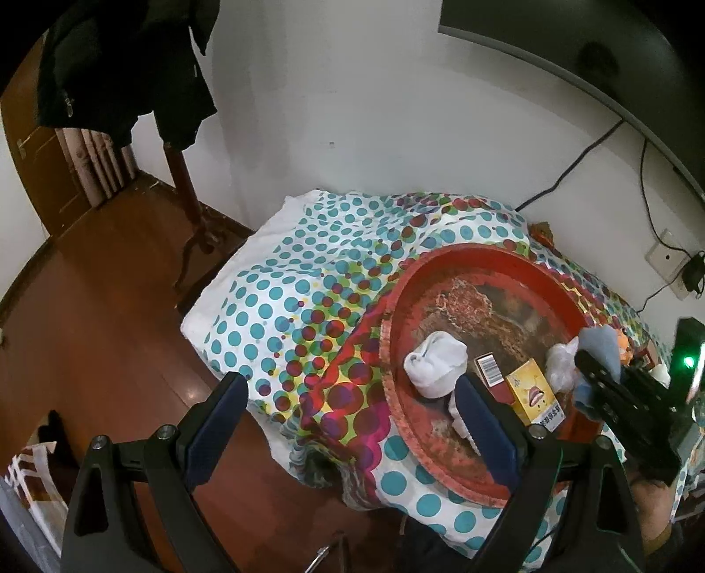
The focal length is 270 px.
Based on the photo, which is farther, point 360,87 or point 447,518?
point 360,87

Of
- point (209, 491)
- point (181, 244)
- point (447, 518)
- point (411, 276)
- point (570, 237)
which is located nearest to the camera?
point (447, 518)

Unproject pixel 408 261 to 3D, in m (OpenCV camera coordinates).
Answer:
(0.089, -0.060, 0.415)

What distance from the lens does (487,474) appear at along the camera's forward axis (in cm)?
20.6

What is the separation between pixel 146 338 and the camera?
2.907 ft

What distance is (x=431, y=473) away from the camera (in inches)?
7.05

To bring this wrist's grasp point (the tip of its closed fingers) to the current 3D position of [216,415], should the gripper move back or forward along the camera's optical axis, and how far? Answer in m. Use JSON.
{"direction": "back", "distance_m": 0.052}

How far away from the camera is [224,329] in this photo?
1.352ft

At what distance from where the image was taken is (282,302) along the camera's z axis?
1.390 ft

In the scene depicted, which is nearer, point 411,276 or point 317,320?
point 411,276

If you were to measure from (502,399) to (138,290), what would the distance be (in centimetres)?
141.9

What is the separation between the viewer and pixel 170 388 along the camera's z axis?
2.600 ft

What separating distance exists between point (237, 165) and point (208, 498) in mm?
1146

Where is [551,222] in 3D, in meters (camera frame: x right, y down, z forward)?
(0.385, -0.148, 0.404)

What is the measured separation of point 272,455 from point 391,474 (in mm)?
608

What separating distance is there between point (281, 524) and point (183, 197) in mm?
1104

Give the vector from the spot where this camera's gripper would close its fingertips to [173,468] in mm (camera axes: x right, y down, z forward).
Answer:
(-47, 11, -80)

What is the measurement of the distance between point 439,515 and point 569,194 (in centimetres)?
52.5

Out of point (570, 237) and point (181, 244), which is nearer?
point (570, 237)

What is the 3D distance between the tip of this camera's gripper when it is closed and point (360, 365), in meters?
0.145

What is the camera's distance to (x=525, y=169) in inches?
14.64

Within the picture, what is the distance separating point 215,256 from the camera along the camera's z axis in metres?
1.087

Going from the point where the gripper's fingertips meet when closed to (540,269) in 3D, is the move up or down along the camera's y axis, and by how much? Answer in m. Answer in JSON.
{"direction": "up", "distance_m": 0.079}

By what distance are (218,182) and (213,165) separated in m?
0.085

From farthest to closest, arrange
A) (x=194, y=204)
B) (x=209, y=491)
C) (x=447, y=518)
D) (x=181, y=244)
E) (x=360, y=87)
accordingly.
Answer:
(x=181, y=244) → (x=194, y=204) → (x=209, y=491) → (x=360, y=87) → (x=447, y=518)

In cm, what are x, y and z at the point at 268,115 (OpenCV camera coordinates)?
(-23.1, -51.4, 60.5)

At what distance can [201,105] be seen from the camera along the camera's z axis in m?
0.501
